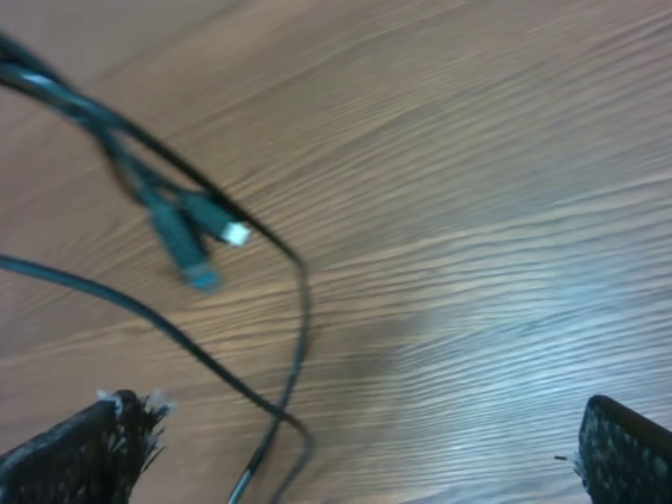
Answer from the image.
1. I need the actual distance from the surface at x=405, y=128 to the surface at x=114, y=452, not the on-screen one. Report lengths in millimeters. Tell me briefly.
Measured point to point, the surface at x=405, y=128 and the surface at x=114, y=452 are 338 mm apart.
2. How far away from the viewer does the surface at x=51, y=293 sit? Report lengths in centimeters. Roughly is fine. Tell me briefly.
From where the picture was taken, the surface at x=51, y=293 is about 52 cm away.
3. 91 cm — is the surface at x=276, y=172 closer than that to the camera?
Yes.
